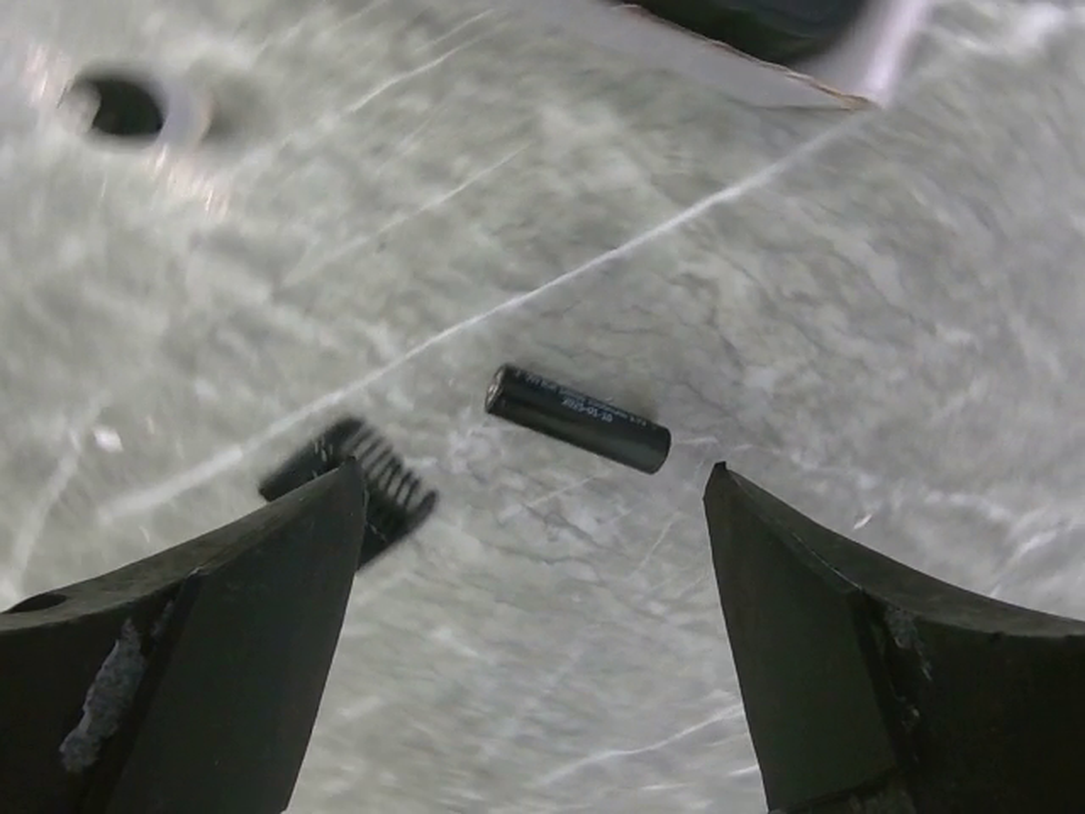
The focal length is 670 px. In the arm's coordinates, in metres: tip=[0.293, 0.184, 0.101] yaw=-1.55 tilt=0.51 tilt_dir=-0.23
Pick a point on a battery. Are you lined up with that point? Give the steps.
Battery: pixel (521, 397)
Where the gripper would land: (508, 362)
Offset right in the image ≈ 0.003 m
Offset up in the image ≈ -0.009 m
Image right, in the arm's axes = (cos(yaw), sin(yaw)) = (cos(-1.55), sin(-1.55)) = (0.021, -1.000)
Image up, in the arm's axes = (-sin(yaw), cos(yaw)) = (1.000, 0.021)
Move = offset right × image right + offset up × image up = 0.003 × (0.021, -1.000) + (-0.009) × (1.000, 0.021) = (-0.009, -0.003) m
New position = tip + move = (0.293, 0.184) + (-0.009, -0.003) = (0.284, 0.181) m
Length of the move = √((-0.009)² + (-0.003)²) = 0.009 m
Lined up (within 0.02 m)? 0.009 < 0.02, so yes
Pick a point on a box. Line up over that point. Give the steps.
Box: pixel (856, 75)
Where the gripper would land: (508, 362)
Offset right in the image ≈ 0.079 m
Offset up in the image ≈ 0.085 m
Image right, in the arm's axes = (cos(yaw), sin(yaw)) = (cos(-1.55), sin(-1.55)) = (0.021, -1.000)
Image up, in the arm's axes = (-sin(yaw), cos(yaw)) = (1.000, 0.021)
Move = offset right × image right + offset up × image up = 0.079 × (0.021, -1.000) + 0.085 × (1.000, 0.021) = (0.087, -0.077) m
New position = tip + move = (0.293, 0.184) + (0.087, -0.077) = (0.380, 0.107) m
Length of the move = √(0.087² + (-0.077)²) = 0.116 m
Lined up before moving (within 0.02 m)? 0.116 ≥ 0.02, so no
